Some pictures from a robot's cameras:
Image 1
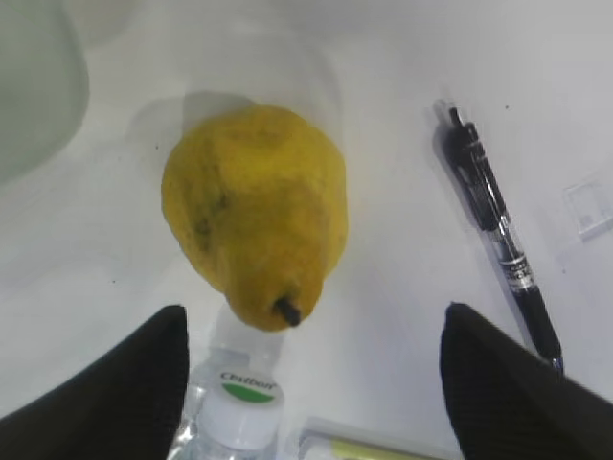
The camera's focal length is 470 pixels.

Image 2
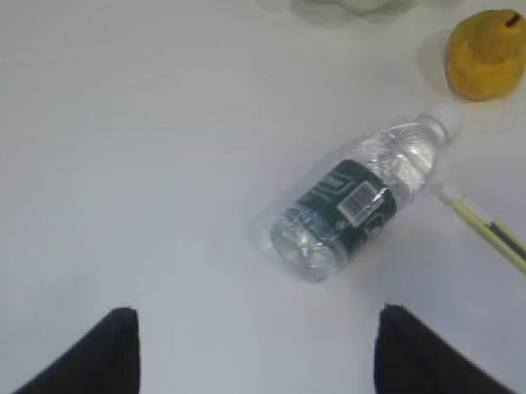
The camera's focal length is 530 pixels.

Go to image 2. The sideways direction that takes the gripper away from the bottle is left.
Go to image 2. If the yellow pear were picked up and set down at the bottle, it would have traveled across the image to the left.
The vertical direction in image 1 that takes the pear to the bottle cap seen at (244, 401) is down.
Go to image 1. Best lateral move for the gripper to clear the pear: right.
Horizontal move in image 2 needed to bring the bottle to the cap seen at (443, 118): right.
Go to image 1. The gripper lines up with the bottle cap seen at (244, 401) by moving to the left.
